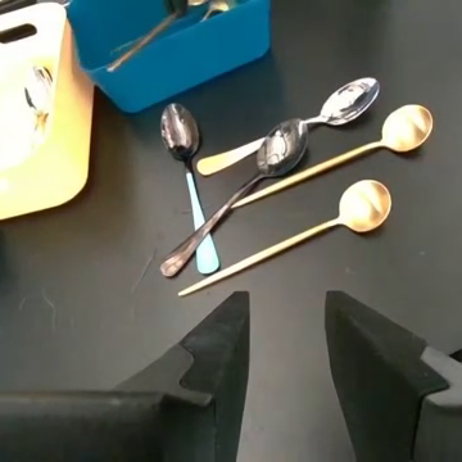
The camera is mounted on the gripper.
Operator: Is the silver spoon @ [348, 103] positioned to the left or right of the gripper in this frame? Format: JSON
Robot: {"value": "right"}
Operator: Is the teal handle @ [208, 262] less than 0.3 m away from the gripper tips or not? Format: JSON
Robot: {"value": true}
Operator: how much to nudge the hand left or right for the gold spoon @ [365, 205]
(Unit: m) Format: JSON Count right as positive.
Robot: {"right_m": 0.076}
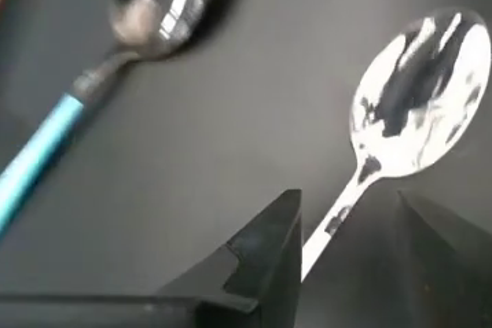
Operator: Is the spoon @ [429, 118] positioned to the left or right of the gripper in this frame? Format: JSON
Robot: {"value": "right"}
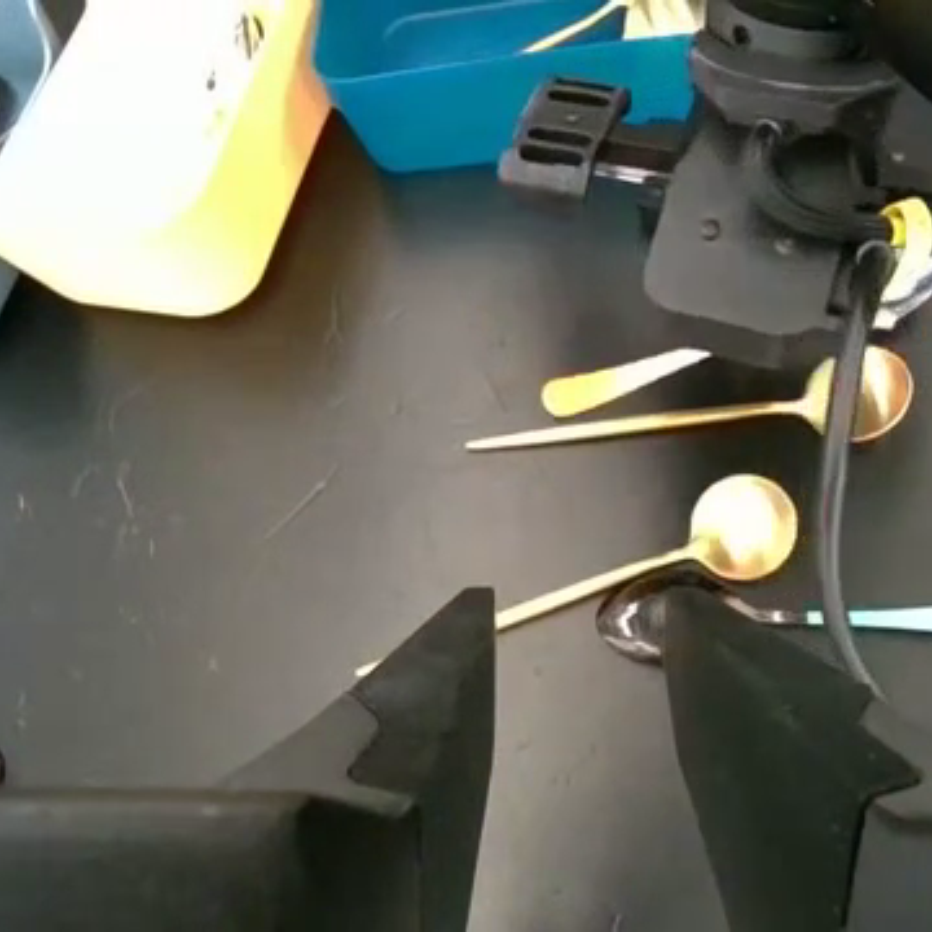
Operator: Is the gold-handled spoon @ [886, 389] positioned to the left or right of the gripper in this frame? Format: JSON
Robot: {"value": "right"}
